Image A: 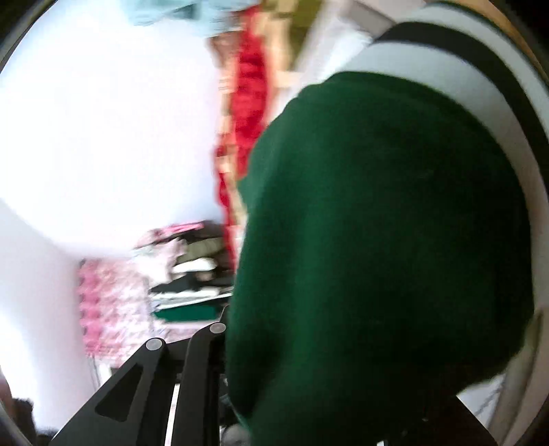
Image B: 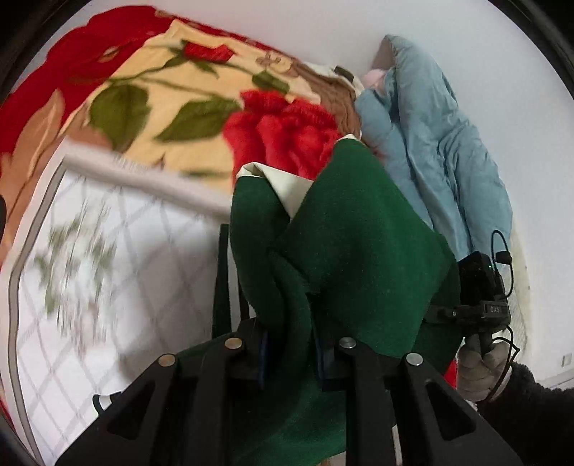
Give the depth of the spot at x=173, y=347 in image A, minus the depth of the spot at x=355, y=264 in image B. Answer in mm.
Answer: -33
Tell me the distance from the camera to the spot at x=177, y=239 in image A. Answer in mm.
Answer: 1875
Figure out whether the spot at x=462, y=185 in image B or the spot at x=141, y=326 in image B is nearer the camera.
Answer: spot at x=141, y=326 in image B
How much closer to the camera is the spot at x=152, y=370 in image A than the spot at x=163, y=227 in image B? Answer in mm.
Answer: 180
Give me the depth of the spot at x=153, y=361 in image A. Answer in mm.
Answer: 57
